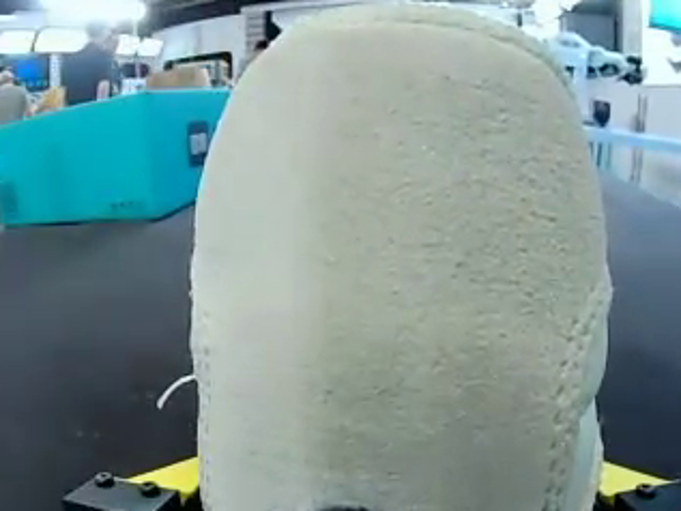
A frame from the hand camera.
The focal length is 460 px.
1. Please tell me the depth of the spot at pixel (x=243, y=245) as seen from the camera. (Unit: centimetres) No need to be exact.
about 6cm
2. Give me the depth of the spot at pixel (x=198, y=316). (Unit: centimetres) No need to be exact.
about 7cm
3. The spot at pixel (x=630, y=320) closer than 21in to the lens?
yep
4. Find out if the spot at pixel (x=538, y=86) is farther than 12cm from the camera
nope
